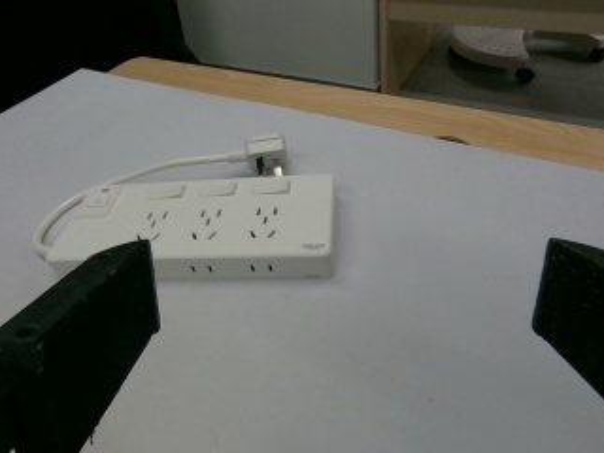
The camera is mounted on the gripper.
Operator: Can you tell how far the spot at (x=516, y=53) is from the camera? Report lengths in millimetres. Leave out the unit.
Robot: 1580
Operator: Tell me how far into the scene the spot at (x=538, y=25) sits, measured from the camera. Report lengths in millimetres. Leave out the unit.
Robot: 1219
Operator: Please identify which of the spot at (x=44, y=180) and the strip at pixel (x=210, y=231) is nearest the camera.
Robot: strip at pixel (x=210, y=231)
